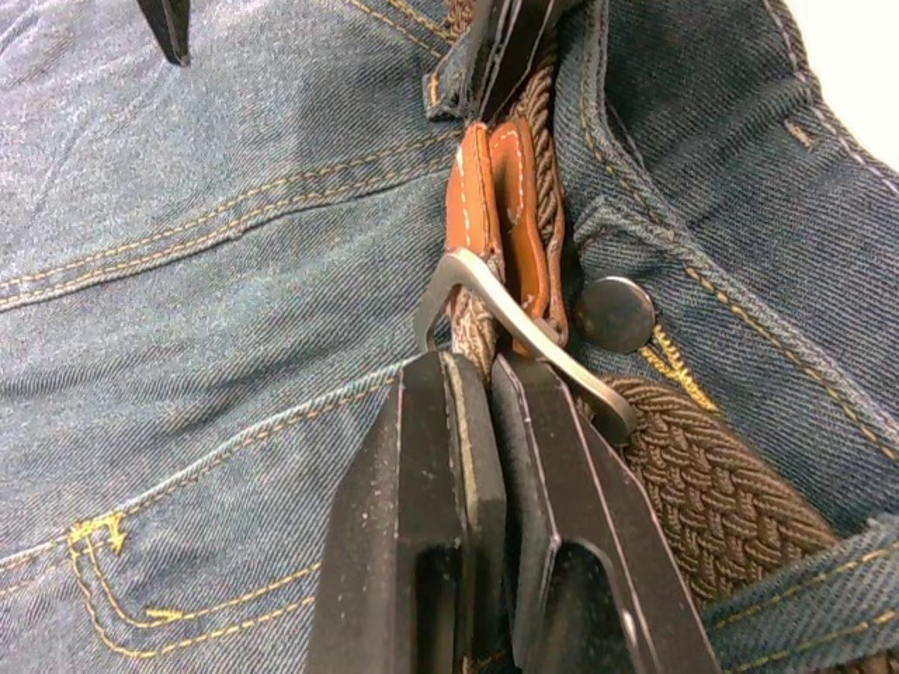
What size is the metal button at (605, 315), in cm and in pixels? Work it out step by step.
Actual size ≈ 1.4 cm
Edge pixels: (576, 315), (653, 315)
Apparent size = 653 - 576 = 77 px
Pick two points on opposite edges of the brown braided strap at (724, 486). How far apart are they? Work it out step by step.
Actual size ≈ 2.8 cm
Edge pixels: (677, 392), (767, 573)
Apparent size = sqrt((767 - 677)^2 + (573 - 392)^2) = 202 px
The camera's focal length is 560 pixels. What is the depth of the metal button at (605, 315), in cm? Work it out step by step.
Depth = focal length * actual size / apparent size = 560 * 1.4 / 77 = 10.2 cm
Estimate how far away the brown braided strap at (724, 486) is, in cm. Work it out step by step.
Depth = focal length * actual size / apparent size = 560 * 2.8 / 202 = 7.8 cm
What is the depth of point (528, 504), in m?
0.062
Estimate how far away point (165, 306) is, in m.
0.157
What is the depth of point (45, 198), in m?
0.186
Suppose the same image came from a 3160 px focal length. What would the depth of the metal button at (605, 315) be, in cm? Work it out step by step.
Depth = focal length * actual size / apparent size = 3160 * 1.4 / 77 = 57.5 cm
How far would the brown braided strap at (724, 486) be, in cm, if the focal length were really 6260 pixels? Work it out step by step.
Depth = focal length * actual size / apparent size = 6260 * 2.8 / 202 = 86.8 cm
